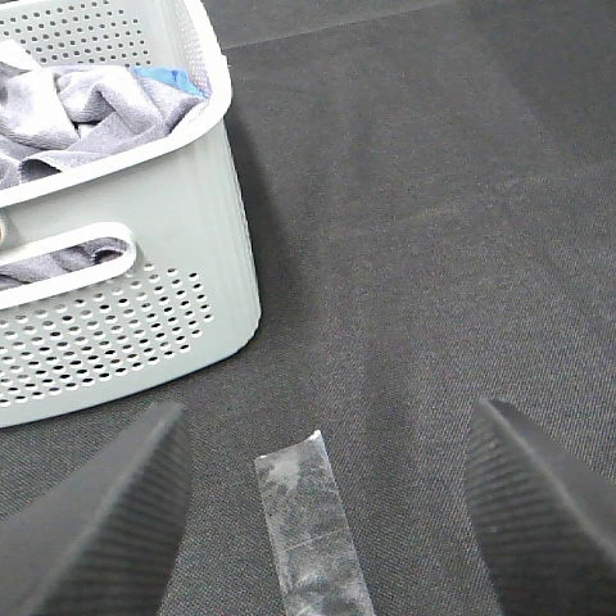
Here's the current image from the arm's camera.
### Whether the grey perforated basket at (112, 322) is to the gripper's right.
no

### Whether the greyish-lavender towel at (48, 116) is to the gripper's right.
no

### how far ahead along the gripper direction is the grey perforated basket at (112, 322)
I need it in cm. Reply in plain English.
The fingertips would draw level with the grey perforated basket at (112, 322) after a forward move of 23.1 centimetres.

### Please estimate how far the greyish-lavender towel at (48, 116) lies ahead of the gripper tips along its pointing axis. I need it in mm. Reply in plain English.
Ignoring sideways offset, the greyish-lavender towel at (48, 116) is ahead of the fingertips along the gripper's pointing direction by 394 millimetres.

